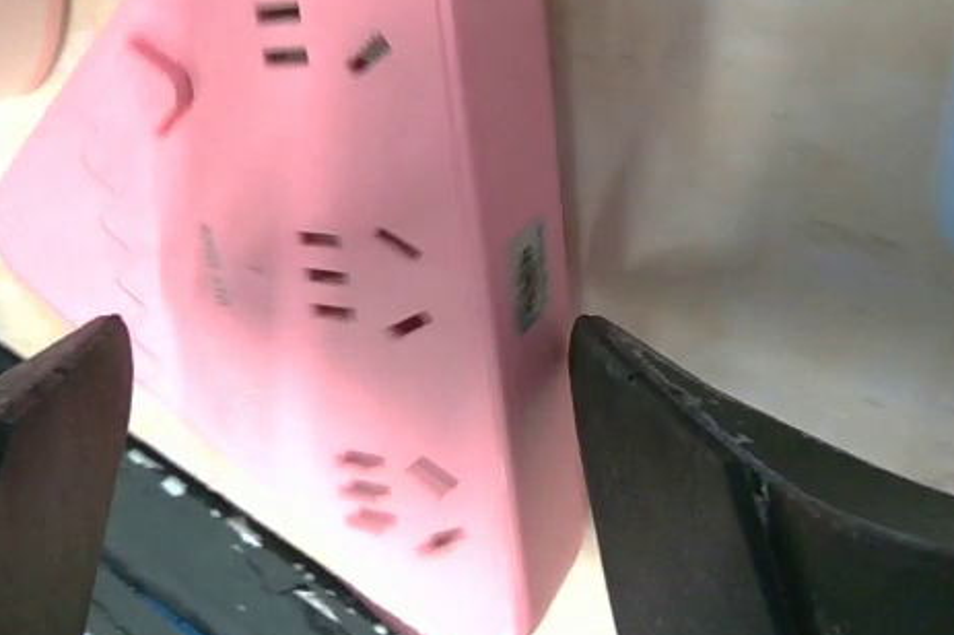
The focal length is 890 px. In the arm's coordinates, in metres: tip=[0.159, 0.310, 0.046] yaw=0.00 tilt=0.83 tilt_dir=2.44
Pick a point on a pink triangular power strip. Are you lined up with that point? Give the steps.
Pink triangular power strip: pixel (326, 184)
Spot straight below the gripper: (351, 332)
Offset right in the picture ~ 0.001 m
Offset up in the picture ~ 0.028 m
Picture right, in the arm's axes = (cos(yaw), sin(yaw)) = (cos(0.00), sin(0.00)) = (1.000, 0.000)
Picture up, in the arm's axes = (-sin(yaw), cos(yaw)) = (0.000, 1.000)
Move = offset right * picture right + offset up * picture up = 0.001 * (1.000, 0.000) + 0.028 * (0.000, 1.000) = (0.001, 0.028) m
Target = tip + move = (0.159, 0.310) + (0.001, 0.028) = (0.160, 0.338) m
Distance to move = sqrt(0.001**2 + 0.028**2) = 0.028 m
Lined up (within 0.02 m)? 0.028 >= 0.02, so no
